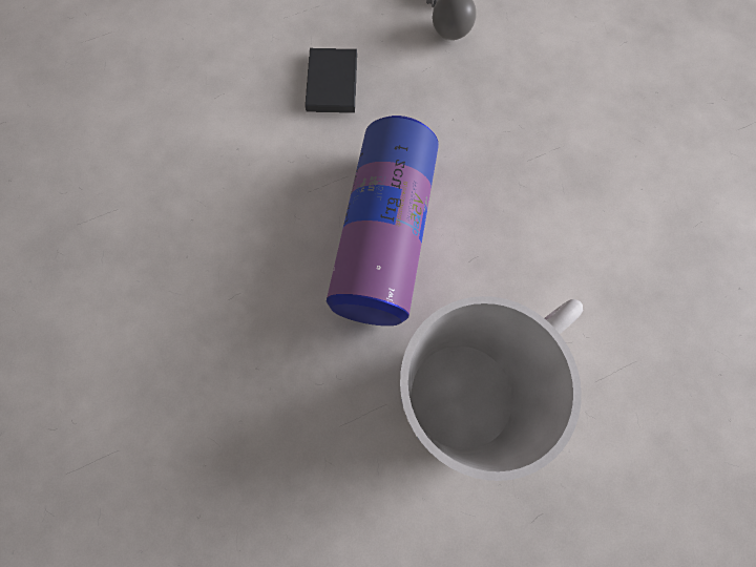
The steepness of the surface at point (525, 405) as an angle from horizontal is 83°.
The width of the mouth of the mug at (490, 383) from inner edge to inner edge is 0.080 m.
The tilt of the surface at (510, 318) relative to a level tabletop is 86°.
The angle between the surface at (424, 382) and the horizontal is 0°.
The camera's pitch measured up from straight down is 18°.
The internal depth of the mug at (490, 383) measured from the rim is 0.078 m.
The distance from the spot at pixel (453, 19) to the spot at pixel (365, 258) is 0.222 m.
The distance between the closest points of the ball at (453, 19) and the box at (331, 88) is 0.066 m.
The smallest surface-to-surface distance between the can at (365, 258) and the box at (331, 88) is 0.040 m.
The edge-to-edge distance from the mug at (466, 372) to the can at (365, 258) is 0.018 m.
